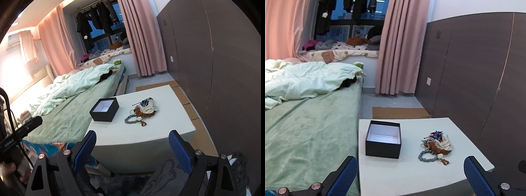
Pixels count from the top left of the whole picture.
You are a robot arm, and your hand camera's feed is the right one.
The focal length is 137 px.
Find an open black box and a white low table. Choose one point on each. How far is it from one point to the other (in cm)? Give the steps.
Open black box: at (383, 149), depth ~ 38.0 cm
White low table: at (409, 177), depth ~ 34.6 cm
Gap in the image plane ~ 10.2 cm
Depth gap = 38.0 - 34.6 = 3.4 cm
Straight-line distance = sqrt(gap in the image plane**2 + depth gap**2) = sqrt(10.2**2 + 3.4**2) = 10.8 cm
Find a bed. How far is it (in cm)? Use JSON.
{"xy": [297, 136], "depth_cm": 37.2}
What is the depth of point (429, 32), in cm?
161.2
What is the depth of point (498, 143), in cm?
72.2
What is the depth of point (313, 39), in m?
1.931
